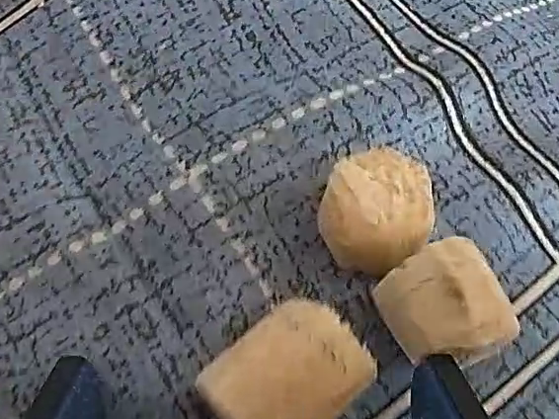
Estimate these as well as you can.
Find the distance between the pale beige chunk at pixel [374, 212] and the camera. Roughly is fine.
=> ~5 inches
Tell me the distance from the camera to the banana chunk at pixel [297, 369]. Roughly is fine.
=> ~4 inches
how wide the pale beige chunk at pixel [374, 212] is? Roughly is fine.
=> ~1 inch
